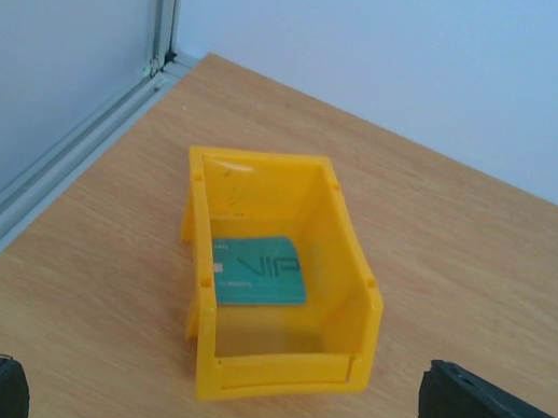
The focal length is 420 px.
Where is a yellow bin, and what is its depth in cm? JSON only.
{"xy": [339, 319], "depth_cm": 30.9}
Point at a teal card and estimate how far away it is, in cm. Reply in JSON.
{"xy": [259, 272], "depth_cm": 35.9}
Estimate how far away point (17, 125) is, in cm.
40.0
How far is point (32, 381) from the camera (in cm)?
27.9
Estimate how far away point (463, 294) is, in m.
0.40
